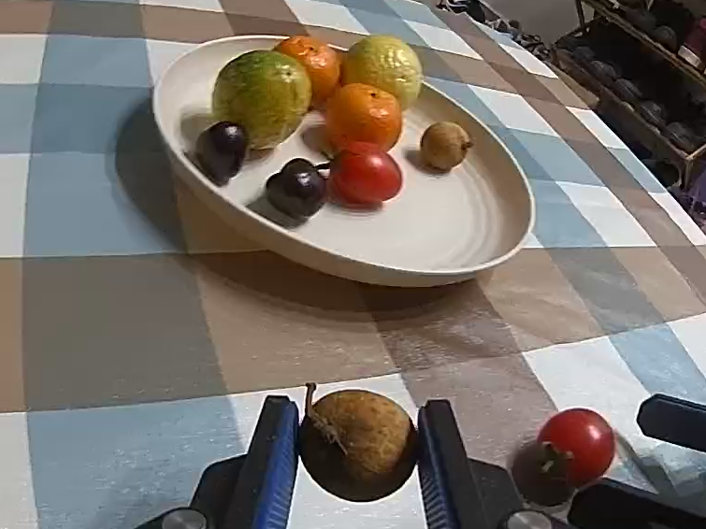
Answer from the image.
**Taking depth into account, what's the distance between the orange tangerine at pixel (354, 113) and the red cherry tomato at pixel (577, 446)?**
18.7 centimeters

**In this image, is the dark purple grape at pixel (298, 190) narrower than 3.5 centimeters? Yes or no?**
yes

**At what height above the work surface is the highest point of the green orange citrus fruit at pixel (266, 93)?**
5.3 centimeters

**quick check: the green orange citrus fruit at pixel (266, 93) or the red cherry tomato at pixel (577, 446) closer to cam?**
the red cherry tomato

